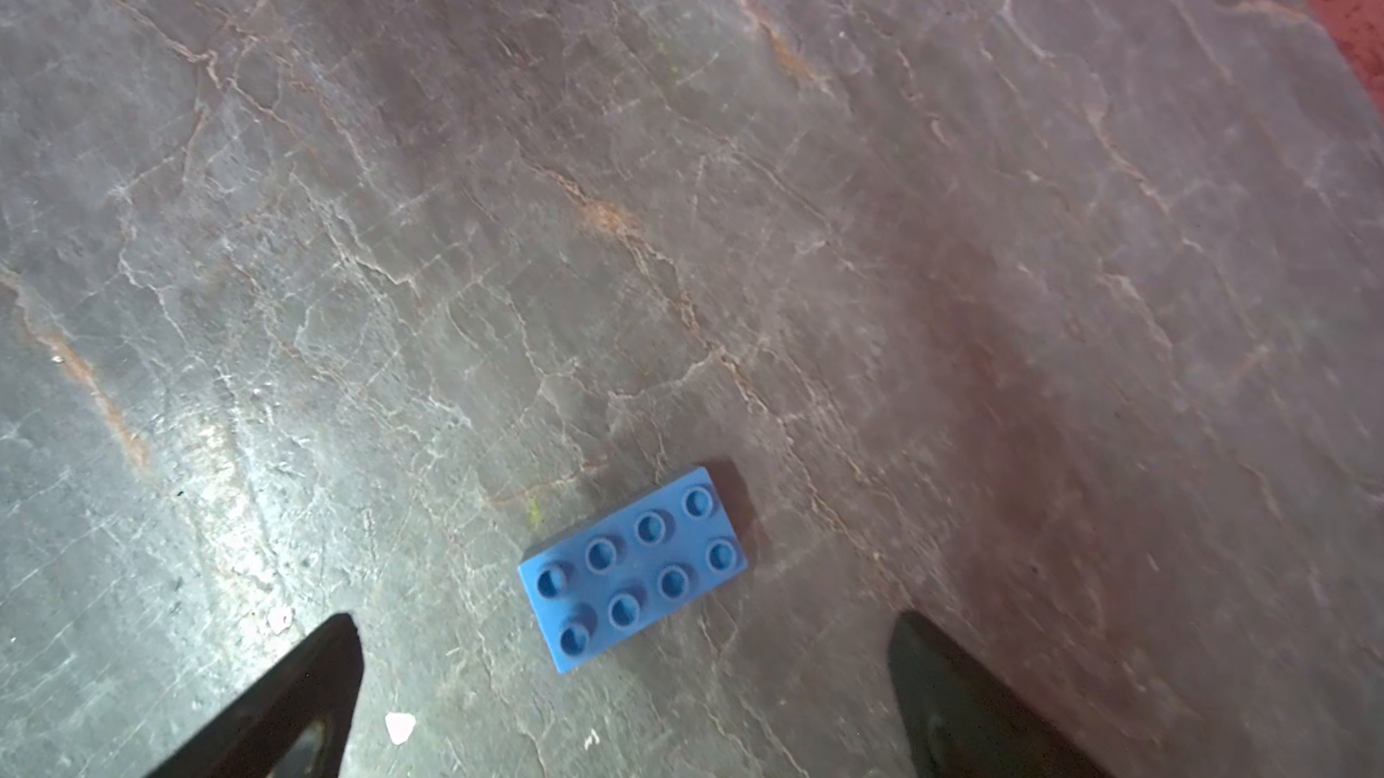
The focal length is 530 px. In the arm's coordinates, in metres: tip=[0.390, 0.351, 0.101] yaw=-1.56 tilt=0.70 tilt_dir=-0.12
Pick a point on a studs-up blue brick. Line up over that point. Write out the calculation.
Studs-up blue brick: pixel (625, 570)
Spot straight below the gripper: (602, 579)
Offset right in the picture ≈ 0.007 m
Offset up in the picture ≈ 0.002 m
Picture right, in the arm's axes = (cos(yaw), sin(yaw)) = (cos(-1.56), sin(-1.56)) = (0.011, -1.000)
Picture up, in the arm's axes = (-sin(yaw), cos(yaw)) = (1.000, 0.011)
Move = offset right × picture right + offset up × picture up = 0.007 × (0.011, -1.000) + 0.002 × (1.000, 0.011) = (0.002, -0.007) m
New position = tip + move = (0.390, 0.351) + (0.002, -0.007) = (0.392, 0.344) m
Distance to move = √(0.002² + (-0.007)²) = 0.007 m
Lined up before the move (within 0.02 m)? 0.007 < 0.02, so yes
